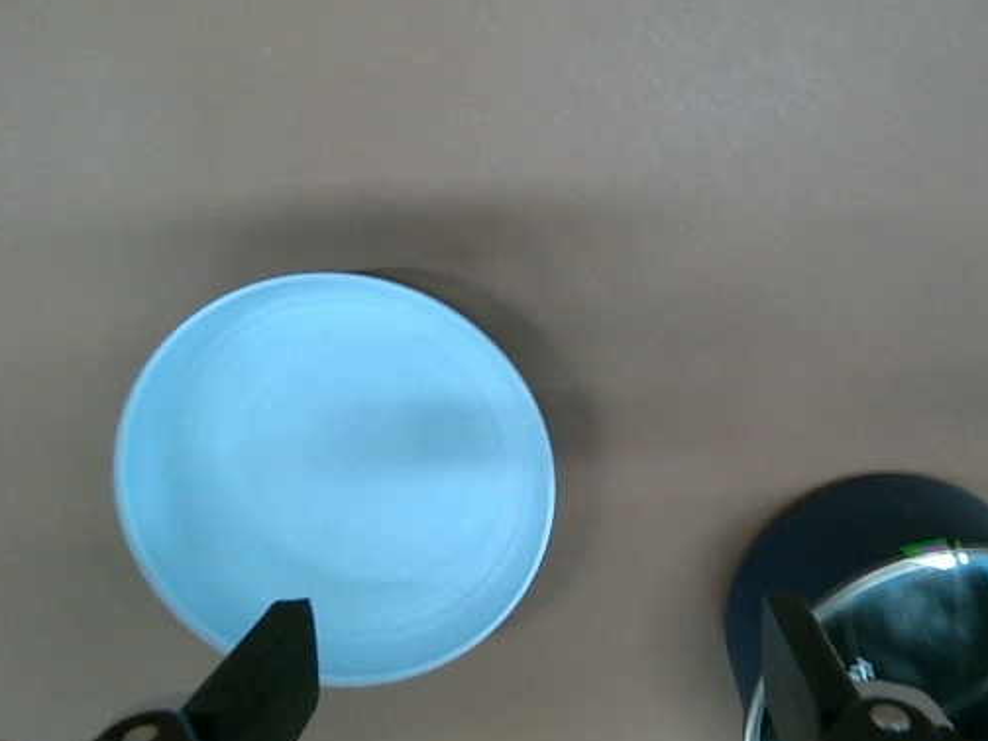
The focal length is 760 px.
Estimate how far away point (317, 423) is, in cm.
36.4
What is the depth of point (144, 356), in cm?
36.0
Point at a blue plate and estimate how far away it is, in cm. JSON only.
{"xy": [334, 470], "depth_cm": 36.9}
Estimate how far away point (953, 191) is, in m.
0.344
